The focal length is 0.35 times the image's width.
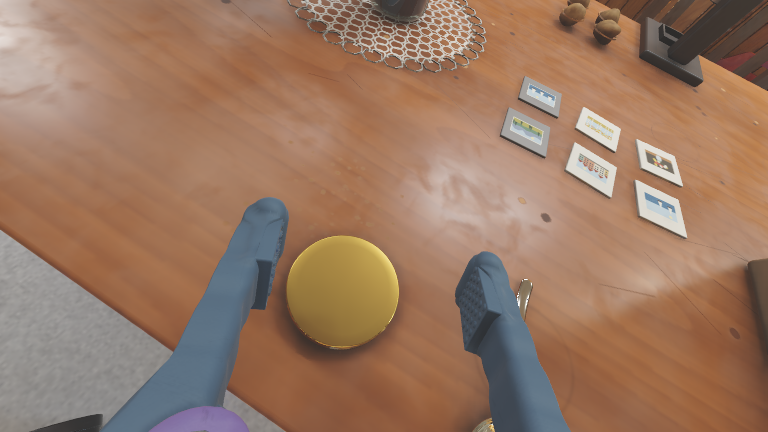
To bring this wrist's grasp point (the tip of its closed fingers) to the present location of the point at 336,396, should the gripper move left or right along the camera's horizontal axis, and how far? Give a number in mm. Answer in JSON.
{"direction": "left", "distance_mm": 22}

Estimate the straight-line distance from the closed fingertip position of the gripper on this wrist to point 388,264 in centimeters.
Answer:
5.2

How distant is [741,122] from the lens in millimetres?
437

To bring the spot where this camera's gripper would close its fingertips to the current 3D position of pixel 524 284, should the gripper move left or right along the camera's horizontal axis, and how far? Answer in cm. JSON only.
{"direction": "right", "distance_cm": 10.4}

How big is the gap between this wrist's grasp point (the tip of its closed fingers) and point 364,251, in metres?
0.05

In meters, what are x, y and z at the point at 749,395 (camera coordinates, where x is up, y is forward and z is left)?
(-0.130, 0.210, -0.265)

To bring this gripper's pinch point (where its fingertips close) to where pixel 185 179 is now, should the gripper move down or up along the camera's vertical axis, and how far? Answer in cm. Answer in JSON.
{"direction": "up", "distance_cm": 4.1}

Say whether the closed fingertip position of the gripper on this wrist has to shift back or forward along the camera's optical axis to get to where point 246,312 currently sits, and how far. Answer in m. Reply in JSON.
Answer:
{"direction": "back", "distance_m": 0.048}

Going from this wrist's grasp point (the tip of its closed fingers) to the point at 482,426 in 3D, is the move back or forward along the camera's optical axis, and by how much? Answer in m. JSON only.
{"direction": "forward", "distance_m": 0.020}

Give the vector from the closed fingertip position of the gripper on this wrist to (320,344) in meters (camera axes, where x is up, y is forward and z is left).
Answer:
(-0.052, 0.023, 0.032)

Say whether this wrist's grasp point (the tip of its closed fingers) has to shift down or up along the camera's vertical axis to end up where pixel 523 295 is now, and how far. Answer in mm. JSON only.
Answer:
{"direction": "down", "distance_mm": 39}

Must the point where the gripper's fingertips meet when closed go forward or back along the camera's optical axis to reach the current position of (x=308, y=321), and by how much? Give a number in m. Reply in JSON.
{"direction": "forward", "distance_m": 0.023}

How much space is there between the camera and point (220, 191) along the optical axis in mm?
193

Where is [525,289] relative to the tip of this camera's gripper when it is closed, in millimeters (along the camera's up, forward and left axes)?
(-35, 73, -104)

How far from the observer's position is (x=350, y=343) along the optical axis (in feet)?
0.52

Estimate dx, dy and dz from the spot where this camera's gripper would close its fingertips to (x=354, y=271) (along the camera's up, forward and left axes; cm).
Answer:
(-1.7, 4.3, 1.5)

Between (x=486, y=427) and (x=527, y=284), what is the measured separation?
96 millimetres

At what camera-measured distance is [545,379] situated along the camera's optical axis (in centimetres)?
8.2
